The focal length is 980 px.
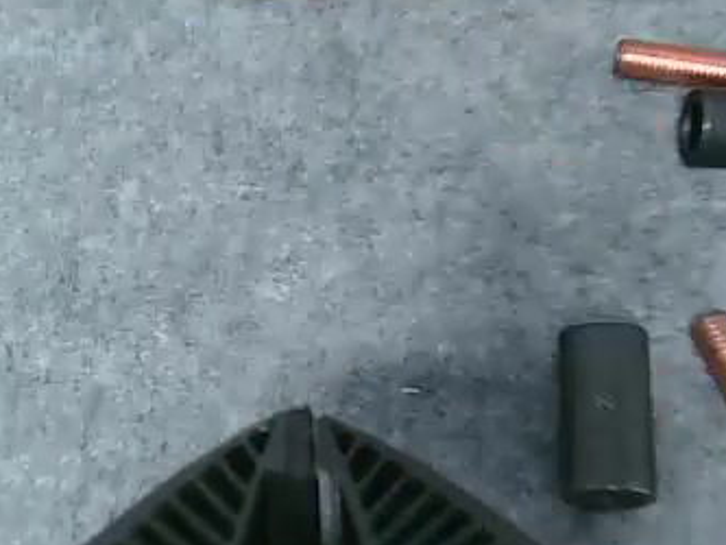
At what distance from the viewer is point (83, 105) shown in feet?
0.748

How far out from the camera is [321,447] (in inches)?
4.79

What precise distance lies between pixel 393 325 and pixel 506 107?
2.45 inches

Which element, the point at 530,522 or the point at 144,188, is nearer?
the point at 530,522

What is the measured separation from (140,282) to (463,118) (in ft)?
0.273

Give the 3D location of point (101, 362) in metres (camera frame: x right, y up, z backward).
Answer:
(-0.054, -0.019, -0.203)

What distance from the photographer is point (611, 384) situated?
0.188 metres

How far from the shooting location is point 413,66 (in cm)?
23.6

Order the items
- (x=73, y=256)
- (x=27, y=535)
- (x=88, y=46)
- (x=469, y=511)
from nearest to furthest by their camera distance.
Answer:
(x=469, y=511), (x=27, y=535), (x=73, y=256), (x=88, y=46)

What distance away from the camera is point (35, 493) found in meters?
0.191

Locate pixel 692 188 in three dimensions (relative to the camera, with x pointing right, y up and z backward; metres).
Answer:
(0.075, 0.019, -0.225)

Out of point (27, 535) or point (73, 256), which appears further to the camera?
point (73, 256)

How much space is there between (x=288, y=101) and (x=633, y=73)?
0.082m

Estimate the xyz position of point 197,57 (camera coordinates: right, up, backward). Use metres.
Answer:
(-0.039, 0.051, -0.235)

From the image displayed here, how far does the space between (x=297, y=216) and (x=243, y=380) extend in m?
0.039

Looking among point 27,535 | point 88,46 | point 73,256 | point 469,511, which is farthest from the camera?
point 88,46

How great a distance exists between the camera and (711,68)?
0.228 m

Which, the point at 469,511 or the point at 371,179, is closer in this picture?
the point at 469,511

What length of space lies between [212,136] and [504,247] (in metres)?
0.071

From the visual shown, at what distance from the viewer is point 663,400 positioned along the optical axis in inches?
8.03

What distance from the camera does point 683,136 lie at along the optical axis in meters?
0.227

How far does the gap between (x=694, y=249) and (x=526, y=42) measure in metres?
0.065

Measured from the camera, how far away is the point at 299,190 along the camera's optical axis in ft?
0.724
